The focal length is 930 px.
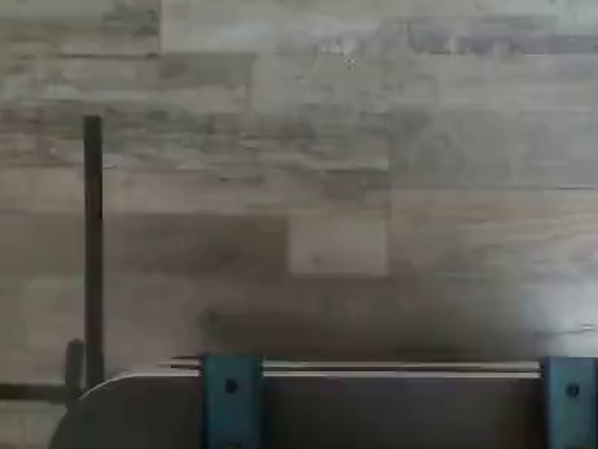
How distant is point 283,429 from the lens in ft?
2.19

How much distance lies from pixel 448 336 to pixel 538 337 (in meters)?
0.09

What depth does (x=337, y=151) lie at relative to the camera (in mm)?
993

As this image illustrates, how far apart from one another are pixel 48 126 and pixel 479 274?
0.48 metres

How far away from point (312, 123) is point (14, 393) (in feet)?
1.40

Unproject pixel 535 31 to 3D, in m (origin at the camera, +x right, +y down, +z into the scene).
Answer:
(0.250, -0.203, 0.986)

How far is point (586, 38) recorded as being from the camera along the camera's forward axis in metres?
0.98

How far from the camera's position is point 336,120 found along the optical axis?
995mm

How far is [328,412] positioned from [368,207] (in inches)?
14.16

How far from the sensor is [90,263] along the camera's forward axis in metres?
1.01

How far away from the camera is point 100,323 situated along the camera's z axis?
1.00 meters

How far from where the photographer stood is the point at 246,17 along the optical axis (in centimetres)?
100.5

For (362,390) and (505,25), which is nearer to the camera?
(362,390)

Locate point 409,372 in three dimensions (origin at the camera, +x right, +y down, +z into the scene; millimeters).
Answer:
(80, 108, 678)

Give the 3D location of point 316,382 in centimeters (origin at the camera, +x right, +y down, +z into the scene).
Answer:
(1.2, 11.3, 66.8)

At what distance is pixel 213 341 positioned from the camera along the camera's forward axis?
996mm

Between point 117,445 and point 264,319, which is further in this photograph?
point 264,319

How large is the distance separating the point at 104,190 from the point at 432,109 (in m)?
0.36

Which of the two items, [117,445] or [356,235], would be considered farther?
[356,235]

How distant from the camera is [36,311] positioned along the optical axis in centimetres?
100.8

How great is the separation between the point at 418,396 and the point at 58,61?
57.3 centimetres
